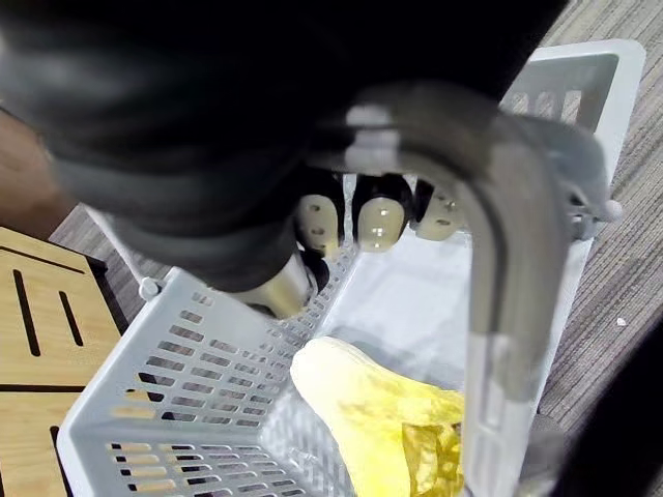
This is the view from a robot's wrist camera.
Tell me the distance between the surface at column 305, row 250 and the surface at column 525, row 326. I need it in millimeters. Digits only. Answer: 70
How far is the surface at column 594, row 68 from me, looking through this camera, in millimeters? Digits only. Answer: 182
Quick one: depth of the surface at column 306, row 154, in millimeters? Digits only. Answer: 67
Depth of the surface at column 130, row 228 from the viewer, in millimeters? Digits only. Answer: 67
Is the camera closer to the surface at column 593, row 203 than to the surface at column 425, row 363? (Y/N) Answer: Y.
